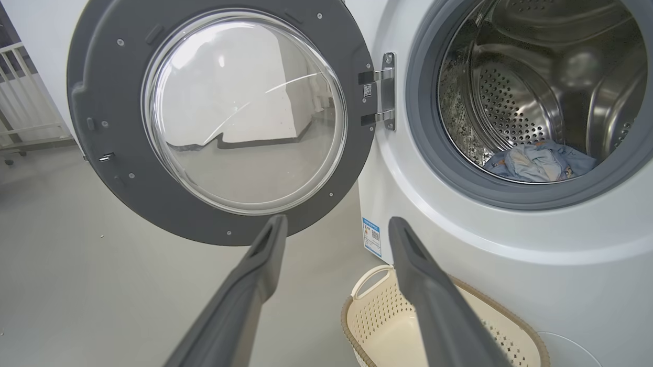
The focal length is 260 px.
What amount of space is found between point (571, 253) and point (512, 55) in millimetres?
459

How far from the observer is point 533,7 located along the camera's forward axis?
0.486 m

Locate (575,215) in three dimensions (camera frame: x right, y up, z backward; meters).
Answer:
(0.320, -0.041, -0.313)

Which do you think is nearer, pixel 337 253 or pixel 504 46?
pixel 504 46

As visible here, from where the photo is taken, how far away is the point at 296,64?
36.4cm

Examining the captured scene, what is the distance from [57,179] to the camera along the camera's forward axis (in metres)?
1.459

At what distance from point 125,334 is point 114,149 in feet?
1.598

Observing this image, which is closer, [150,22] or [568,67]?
[150,22]

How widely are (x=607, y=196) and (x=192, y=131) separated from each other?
0.522 m

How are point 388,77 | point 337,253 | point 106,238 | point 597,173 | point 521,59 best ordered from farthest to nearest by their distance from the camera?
point 106,238 → point 337,253 → point 521,59 → point 388,77 → point 597,173

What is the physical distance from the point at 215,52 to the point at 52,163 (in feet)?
7.398

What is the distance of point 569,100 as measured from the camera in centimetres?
53.7

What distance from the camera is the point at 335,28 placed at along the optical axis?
1.255 ft

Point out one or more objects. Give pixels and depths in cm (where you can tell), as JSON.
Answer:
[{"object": "door", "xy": [99, 98], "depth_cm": 30.9}, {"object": "basket", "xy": [372, 307], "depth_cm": 49.1}, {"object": "clothes", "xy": [540, 163], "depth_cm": 45.1}, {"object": "white railing", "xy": [21, 109]}]

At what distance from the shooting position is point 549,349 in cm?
37.8

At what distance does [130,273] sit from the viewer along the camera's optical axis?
747 mm

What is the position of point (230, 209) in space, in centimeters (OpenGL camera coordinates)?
(-15.4, -4.2, -41.5)

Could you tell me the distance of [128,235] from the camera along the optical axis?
36.01 inches
